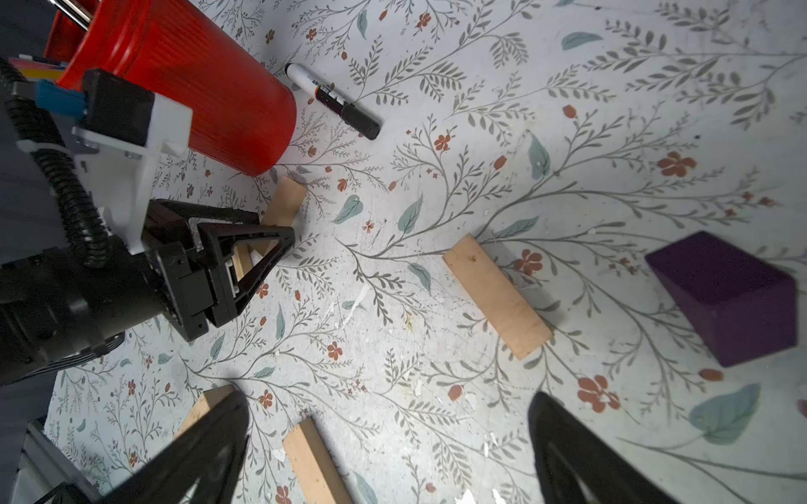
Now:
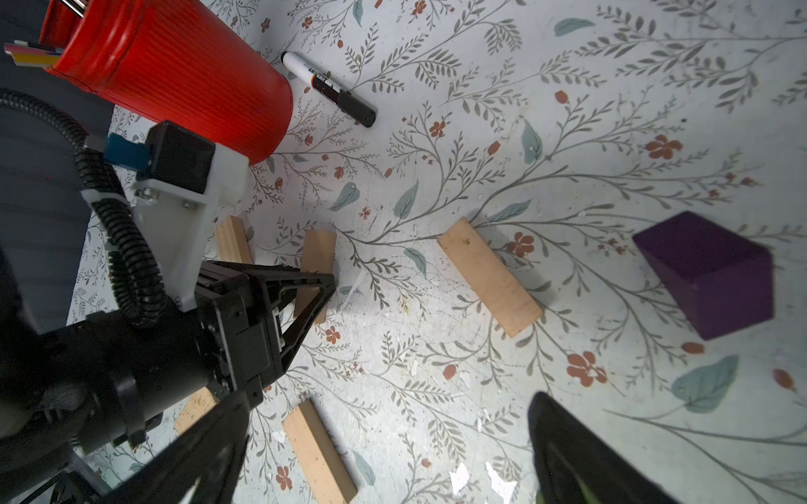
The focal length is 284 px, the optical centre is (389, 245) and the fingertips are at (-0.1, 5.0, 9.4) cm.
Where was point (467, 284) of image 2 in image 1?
[473, 301]
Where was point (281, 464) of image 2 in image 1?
[281, 483]
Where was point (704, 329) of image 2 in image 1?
[723, 355]
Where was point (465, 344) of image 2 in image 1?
[471, 364]
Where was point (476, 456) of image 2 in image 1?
[482, 482]
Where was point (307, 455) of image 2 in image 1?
[308, 476]
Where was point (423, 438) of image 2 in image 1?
[428, 461]
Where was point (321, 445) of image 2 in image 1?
[321, 465]
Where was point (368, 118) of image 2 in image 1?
[372, 130]
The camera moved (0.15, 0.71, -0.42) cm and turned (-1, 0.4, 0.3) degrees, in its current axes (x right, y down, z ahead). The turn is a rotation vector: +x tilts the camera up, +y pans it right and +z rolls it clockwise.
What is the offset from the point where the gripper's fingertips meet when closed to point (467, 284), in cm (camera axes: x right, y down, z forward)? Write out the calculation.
Same point in image 1: (473, 301)
Lens distortion: small
Without the rotation = (473, 301) rotated by (1, -0.4, -0.3) degrees = (471, 295)
Disparity in y = 295 - 284 = 11 px
Pixels from centre = 295 - 245 = 50 px
Depth = (focal length * move down - pixels from centre * move ahead) / disparity = (284 * 0.71 - 50 * (-0.42)) / 11 = (201.64 - (-21)) / 11 = 222.64 / 11 = 20.2 cm
Right of the camera: about 5.6 cm
Down from the camera: about 2.6 cm
From the fingertips = (right, down, depth) - fingertips = (5.6, 2.6, 20.2) - (-0.1, 5.0, 9.4) = (5.7, -2.4, 10.8) cm
If I closed now, would that point be between the fingertips? no
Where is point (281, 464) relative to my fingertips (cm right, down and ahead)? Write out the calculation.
Same point in image 1: (281, 483)
Lens distortion: small
Without the rotation = (281, 483) rotated by (1, -0.4, -0.3) degrees = (282, 476)
Disparity in y = 476 - 464 = 12 px
Pixels from centre = 476 - 245 = 231 px
Depth = (focal length * move down - pixels from centre * move ahead) / disparity = (284 * 0.71 - 231 * (-0.42)) / 12 = (201.64 - (-97.02)) / 12 = 298.66 / 12 = 24.9 cm
Right of the camera: about -9.4 cm
Down from the camera: about 18.0 cm
From the fingertips = (right, down, depth) - fingertips = (-9.4, 18.0, 24.9) - (-0.1, 5.0, 9.4) = (-9.3, 13.0, 15.5) cm
If I closed now, would that point be between the fingertips? no
